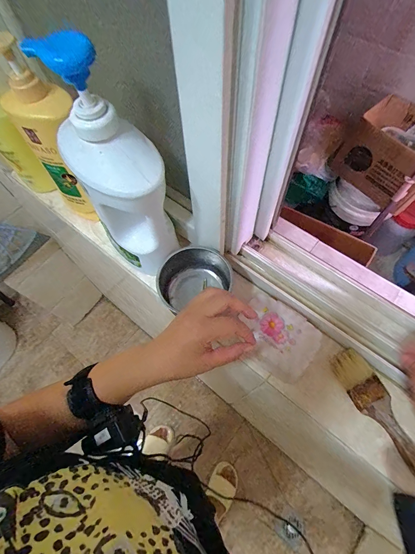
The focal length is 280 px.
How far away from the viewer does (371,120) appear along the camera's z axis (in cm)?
110.6

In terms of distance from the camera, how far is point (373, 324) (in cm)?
39.7

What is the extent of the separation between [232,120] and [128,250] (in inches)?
9.01

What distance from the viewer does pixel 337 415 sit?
14.36 inches

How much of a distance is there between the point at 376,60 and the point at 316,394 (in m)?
1.184

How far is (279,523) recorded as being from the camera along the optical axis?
0.973m

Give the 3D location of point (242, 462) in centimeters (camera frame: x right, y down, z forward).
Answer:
(13.2, 70.6, 108.4)

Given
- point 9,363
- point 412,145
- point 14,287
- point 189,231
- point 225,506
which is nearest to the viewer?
point 189,231

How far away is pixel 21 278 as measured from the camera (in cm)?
121.7

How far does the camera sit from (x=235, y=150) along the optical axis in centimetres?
27.6

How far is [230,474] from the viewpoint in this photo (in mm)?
1070

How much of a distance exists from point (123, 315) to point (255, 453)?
0.918 meters

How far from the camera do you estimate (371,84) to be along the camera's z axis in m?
1.034

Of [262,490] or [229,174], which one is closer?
[229,174]

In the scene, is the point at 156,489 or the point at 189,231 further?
the point at 189,231

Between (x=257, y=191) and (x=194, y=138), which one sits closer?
(x=194, y=138)

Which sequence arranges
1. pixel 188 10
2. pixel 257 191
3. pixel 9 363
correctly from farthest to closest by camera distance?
pixel 9 363 > pixel 257 191 > pixel 188 10

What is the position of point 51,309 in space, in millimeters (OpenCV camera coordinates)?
(-759, 158, 1382)

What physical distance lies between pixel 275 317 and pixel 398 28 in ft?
3.815

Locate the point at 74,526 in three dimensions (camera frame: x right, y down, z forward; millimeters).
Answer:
(-101, 189, 215)

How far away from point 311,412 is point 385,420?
88 mm

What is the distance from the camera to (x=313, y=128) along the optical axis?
110.4 cm

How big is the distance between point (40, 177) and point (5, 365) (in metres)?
1.423
